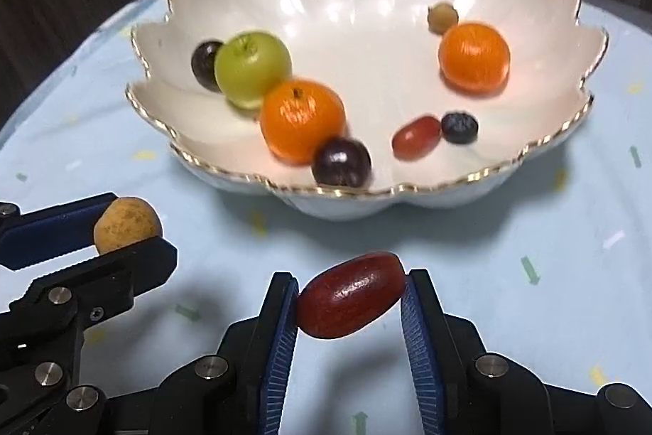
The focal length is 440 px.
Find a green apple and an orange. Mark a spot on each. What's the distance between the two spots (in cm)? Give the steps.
Green apple: at (253, 62), depth ≈ 24.8 cm
Orange: at (300, 114), depth ≈ 22.7 cm
Difference in the image plane ≈ 4.5 cm
Depth difference = 24.8 − 22.7 = 2.1 cm
Distance = √(difference in the image plane² + depth difference²) = √(4.5² + 2.1²) = 5.0 cm
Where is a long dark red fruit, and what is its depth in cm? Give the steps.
Position in the image: (363, 287)
Edges: (335, 265), (365, 324)
Size in the image = √((365 − 335)² + (324 − 265)²) = 66 px
Physical size ≈ 1.8 cm
Depth = focal length × physical size ÷ size in the image = 440 × 1.8 ÷ 66 = 12.0 cm
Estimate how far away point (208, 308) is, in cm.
20.5
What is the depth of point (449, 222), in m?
0.223
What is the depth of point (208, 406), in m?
0.070
